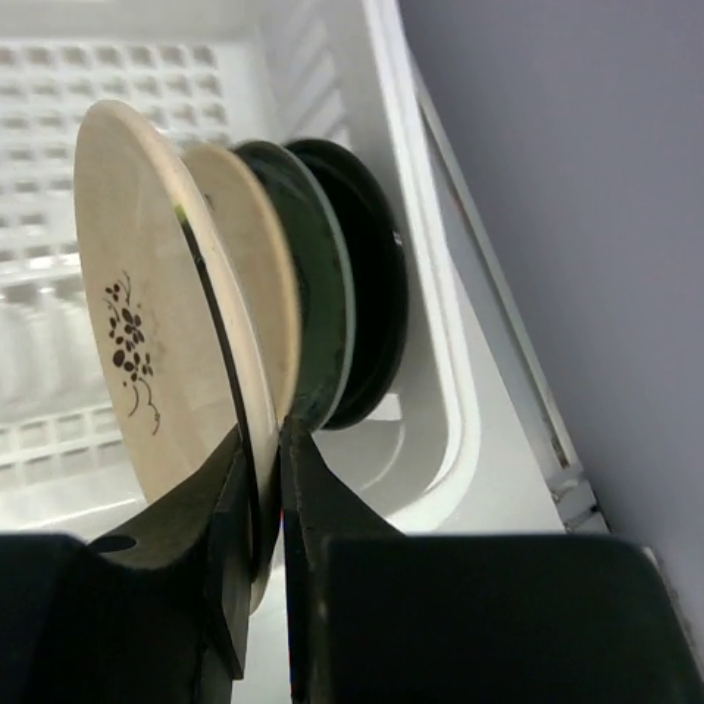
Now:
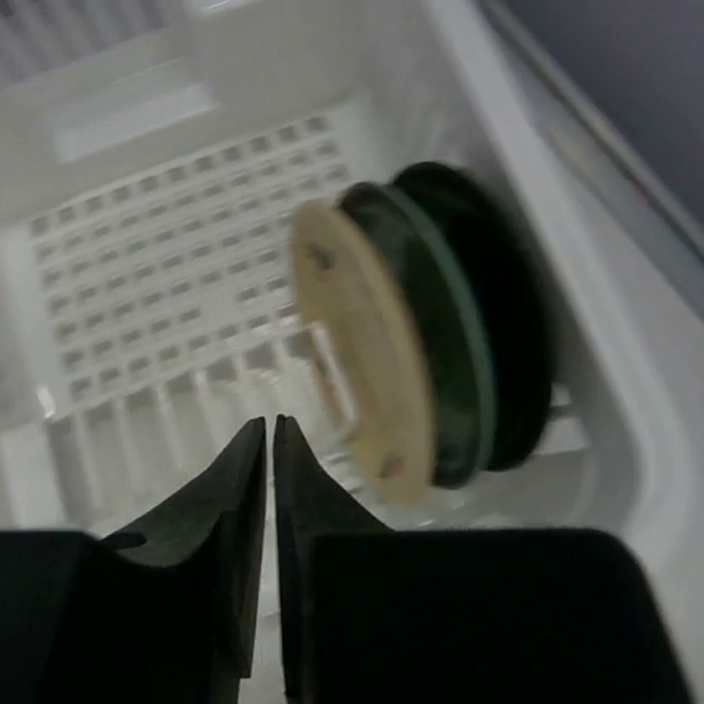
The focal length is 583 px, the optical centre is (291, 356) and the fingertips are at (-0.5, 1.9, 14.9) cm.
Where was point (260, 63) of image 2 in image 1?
out of view
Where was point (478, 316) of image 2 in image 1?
[353, 292]
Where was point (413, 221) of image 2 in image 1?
[315, 192]
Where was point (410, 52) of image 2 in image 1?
[327, 28]
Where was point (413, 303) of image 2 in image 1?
[297, 266]
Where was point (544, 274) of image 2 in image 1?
[408, 269]
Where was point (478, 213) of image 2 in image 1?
[365, 202]
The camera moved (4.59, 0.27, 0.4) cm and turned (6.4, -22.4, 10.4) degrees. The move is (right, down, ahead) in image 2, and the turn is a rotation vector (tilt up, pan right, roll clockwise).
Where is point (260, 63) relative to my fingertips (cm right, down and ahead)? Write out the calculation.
In image 1: out of view, so can't triangulate
Depth ≈ 33.9 cm
Right of the camera ≈ -1.8 cm
Down from the camera ≈ -17.2 cm
From the fingertips = (right, down, depth) - fingertips = (-1.8, -17.2, 33.9) - (-0.5, 1.9, 14.9) = (-1.3, -19.1, 19.0) cm
Is that point where the fingertips would close? no
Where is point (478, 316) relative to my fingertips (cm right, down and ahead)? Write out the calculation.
In image 1: (353, 292)
Lens distortion: small
Corrected for the turn = (353, 292) rotated by (-6.4, 22.4, -10.4) degrees = (596, 320)
Disparity in x = 596 - 478 = 118 px
Pixels from centre = 596 - 291 = 305 px
Depth = (focal length * move right - pixels from centre * move ahead) / disparity = (583 * 4.59 - 305 * 0.4) / 118 = (2675.97 - 122) / 118 = 2553.97 / 118 = 21.6 cm
Right of the camera = (x - centre x) * depth / focal length = (478 - 291) * 21.6 / 583 = 6.9 cm
Down from the camera = (y - centre y) * depth / focal length = (316 - 356) * 21.6 / 583 = -1.5 cm
From the fingertips = (right, down, depth) - fingertips = (6.9, -1.5, 21.6) - (-0.5, 1.9, 14.9) = (7.4, -3.4, 6.7) cm
Is that point where the fingertips would close? no
